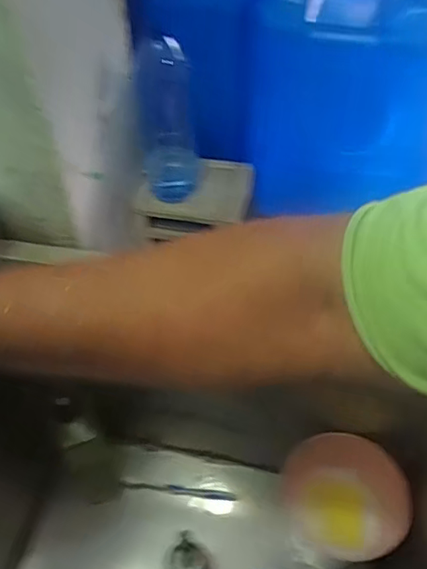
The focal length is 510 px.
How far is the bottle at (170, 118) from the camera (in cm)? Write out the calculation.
Endpoints: (159, 34), (175, 202)
True span ≈ 23.7 cm
Span in the image = √((175 − 159)² + (202 − 34)²) = 169 px
Depth = focal length × true span ÷ span in the image = 510 × 23.7 ÷ 169 = 71.5 cm
